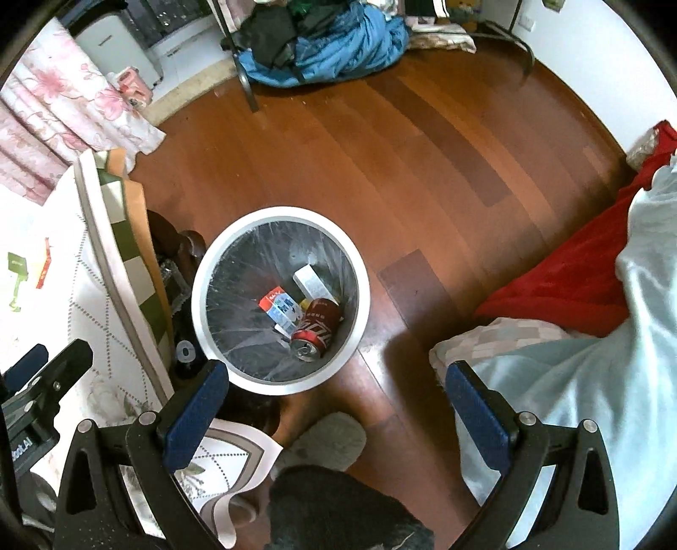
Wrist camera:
Prompt: Is the point at (245,381) nearer to the camera than the point at (270,351), or the other way round?
Response: point at (245,381)

Prompt: the depth at the point at (373,451), in cm? Just the number.
Response: 52.2

Prompt: How far are the point at (448,188) and the point at (373,451) from each other, in cm? Just the number.
Response: 68.6

Prompt: Would you say the point at (377,193) lies more than 100 cm from where the camera is?
Response: no

Prompt: How far is the point at (270,351) from the point at (245,381), in cm? Just the number.
Response: 14.4

Prompt: How far is the point at (259,188) from where the picture was taken, in cm? Just the number.
Response: 66.6

